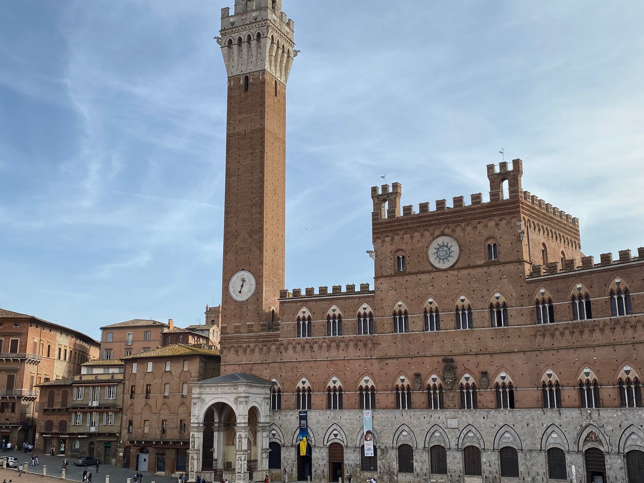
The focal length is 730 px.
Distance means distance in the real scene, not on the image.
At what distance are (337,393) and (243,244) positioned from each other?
1499 cm

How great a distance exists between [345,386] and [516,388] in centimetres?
1288

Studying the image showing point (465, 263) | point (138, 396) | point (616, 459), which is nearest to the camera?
point (616, 459)

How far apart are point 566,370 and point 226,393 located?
80.3 feet

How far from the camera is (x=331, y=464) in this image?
5433 centimetres

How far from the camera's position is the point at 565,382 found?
152 ft

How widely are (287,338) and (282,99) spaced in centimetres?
2260

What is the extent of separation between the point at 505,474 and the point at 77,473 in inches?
1246

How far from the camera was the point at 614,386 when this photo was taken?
44.4 meters

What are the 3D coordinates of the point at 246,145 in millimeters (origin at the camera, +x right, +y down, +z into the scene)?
(-6619, -8406, 63514)

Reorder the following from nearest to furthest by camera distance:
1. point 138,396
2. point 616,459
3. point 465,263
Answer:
point 616,459, point 465,263, point 138,396

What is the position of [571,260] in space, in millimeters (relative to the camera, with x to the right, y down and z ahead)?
(16315, 1236, 47836)

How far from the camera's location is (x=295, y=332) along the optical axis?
57825mm

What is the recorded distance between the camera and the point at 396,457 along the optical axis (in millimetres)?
51773

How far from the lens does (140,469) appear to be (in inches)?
2442

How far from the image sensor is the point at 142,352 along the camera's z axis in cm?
6760

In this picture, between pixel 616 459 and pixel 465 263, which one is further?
pixel 465 263

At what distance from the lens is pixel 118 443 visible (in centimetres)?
6458

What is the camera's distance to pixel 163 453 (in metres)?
61.5

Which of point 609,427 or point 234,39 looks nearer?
point 609,427

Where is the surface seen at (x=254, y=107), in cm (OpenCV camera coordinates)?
(-596, -1179, 6385)

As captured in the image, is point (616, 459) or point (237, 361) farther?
point (237, 361)

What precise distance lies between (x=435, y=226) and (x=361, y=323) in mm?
9152
